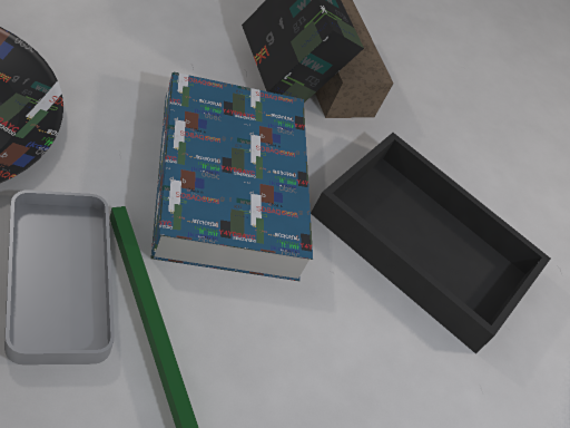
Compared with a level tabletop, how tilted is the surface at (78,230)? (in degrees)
0

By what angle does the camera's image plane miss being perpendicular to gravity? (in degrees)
42

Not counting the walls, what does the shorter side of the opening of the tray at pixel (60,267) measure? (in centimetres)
6.9

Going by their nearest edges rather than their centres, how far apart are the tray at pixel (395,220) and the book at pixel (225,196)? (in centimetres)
1.3

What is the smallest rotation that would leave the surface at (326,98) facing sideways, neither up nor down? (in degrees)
0

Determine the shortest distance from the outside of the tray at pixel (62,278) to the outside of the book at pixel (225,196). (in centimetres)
3.5

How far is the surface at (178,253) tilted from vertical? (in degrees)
0

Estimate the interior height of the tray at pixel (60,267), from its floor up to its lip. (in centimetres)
1.4

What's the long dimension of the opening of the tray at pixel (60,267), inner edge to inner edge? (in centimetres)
13.7

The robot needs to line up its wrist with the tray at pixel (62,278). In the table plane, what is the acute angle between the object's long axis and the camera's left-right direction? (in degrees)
80

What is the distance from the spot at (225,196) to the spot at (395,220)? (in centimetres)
17.7

